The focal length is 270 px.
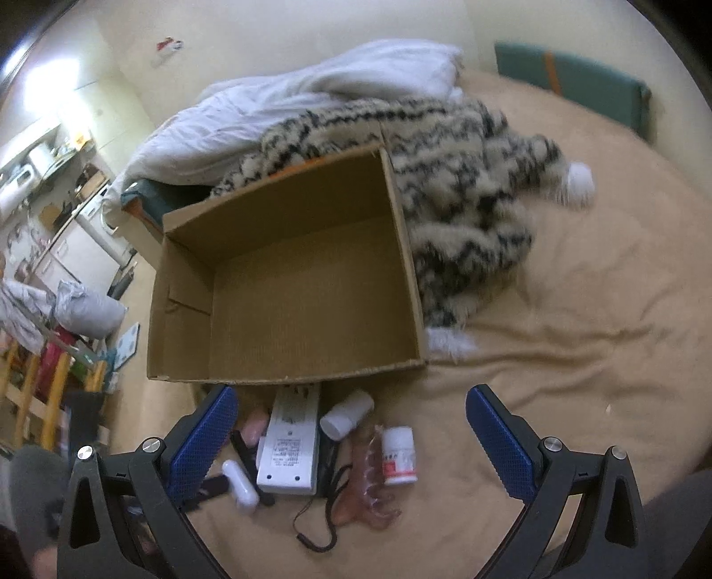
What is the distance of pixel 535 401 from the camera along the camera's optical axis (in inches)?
7.61

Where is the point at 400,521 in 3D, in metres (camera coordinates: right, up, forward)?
(0.038, -0.173, 0.172)

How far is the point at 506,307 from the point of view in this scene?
25.5cm

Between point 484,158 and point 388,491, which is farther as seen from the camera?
point 484,158

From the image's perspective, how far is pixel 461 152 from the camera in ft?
1.01

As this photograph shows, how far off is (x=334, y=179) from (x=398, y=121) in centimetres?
26.2

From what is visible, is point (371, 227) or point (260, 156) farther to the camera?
point (260, 156)

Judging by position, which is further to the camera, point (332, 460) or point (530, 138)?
point (530, 138)

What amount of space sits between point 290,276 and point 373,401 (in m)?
0.18

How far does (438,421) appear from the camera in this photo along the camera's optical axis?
216 millimetres

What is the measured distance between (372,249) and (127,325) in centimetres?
190.2

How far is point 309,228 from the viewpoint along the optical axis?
32.1 cm

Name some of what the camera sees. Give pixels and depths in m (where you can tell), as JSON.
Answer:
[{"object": "white duvet", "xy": [338, 85], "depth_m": 0.519}, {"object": "green cushion", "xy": [574, 85]}, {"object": "empty cardboard box", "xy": [303, 285], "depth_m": 0.314}, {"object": "yellow rack", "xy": [54, 402]}, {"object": "black-and-white knitted blanket", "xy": [463, 187], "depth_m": 0.261}, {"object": "white power adapter", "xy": [292, 446], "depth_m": 0.201}]

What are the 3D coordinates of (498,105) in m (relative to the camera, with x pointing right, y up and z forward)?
(0.473, 0.667, 0.616)

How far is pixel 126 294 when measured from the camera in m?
1.68

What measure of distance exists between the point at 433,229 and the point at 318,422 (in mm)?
214

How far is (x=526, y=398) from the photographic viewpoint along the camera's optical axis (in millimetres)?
198

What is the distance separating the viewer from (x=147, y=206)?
469 mm
